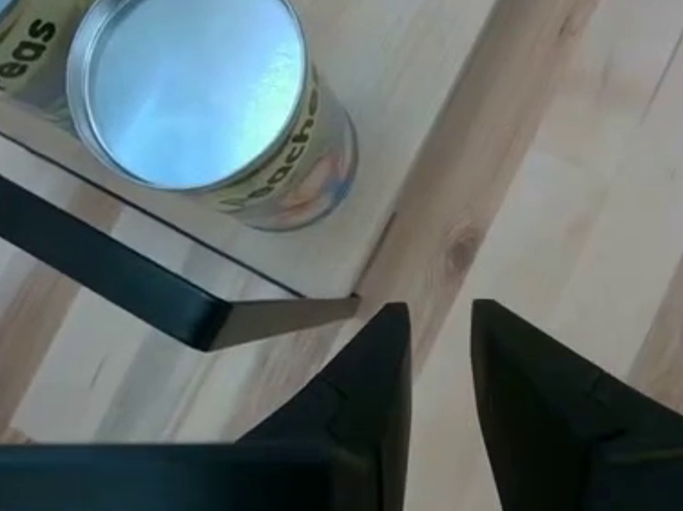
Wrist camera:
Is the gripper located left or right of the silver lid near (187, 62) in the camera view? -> right
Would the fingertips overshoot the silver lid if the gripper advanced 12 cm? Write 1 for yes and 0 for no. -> 1
